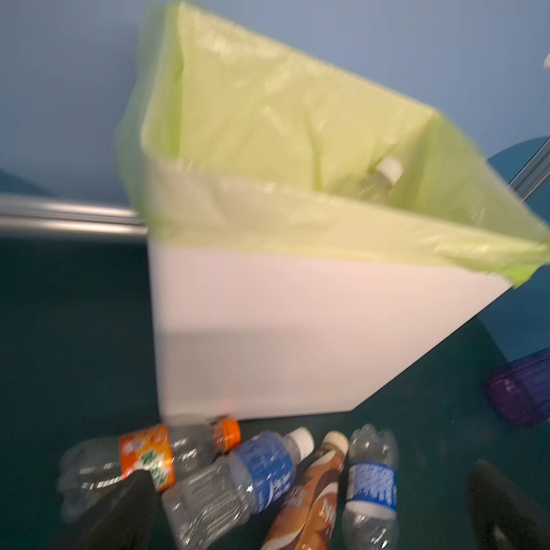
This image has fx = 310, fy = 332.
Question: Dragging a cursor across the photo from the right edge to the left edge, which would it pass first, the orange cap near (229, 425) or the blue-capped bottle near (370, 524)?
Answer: The blue-capped bottle.

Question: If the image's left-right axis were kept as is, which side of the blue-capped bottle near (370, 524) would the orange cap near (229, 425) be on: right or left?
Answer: Left.

